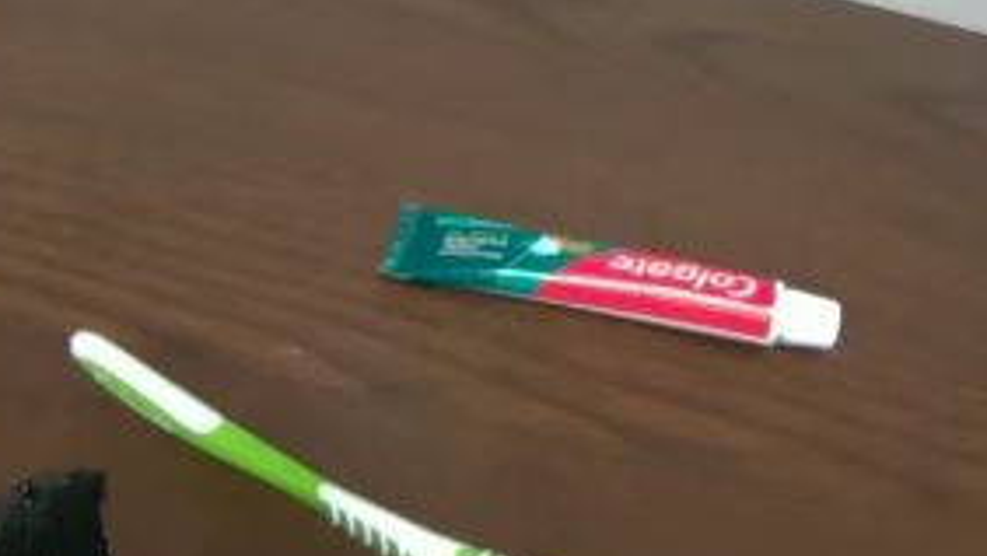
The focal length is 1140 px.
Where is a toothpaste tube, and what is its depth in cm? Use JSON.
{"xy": [463, 253], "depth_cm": 36.1}
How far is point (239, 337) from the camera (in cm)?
32.5
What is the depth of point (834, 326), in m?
0.372
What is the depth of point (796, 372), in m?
0.370
